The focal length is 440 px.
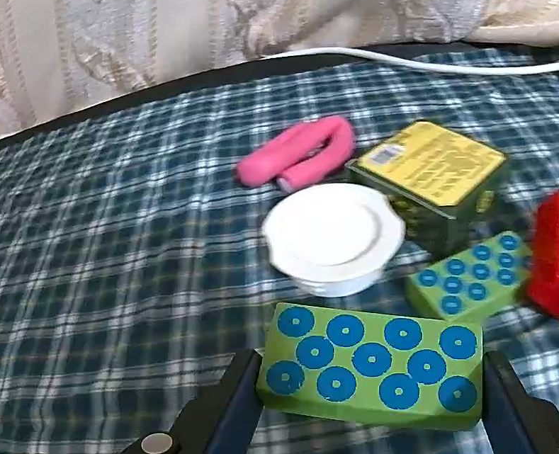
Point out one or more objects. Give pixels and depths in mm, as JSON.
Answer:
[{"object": "white lid", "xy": [331, 244], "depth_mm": 200}, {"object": "pink curler", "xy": [297, 153], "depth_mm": 264}]

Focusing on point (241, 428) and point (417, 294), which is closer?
point (241, 428)

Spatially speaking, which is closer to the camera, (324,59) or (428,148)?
(428,148)

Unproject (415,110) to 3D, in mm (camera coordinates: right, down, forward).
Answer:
(102, -91, 316)

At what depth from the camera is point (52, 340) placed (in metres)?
0.21

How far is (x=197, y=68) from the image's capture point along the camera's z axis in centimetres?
43.0

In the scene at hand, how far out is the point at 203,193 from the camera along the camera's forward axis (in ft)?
0.92

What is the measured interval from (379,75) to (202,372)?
0.30 meters

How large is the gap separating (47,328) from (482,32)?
1.430 feet

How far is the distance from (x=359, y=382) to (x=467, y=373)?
0.094 ft

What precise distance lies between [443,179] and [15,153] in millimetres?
431

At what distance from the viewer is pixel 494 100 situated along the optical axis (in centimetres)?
31.0

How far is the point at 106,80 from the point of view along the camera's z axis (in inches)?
16.89

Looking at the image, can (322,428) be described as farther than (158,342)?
No

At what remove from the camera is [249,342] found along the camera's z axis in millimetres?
190

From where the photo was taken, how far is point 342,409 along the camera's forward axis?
0.10m

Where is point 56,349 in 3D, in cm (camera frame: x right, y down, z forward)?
(-12.3, 6.3, 20.7)

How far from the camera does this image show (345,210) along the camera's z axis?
21.3 centimetres
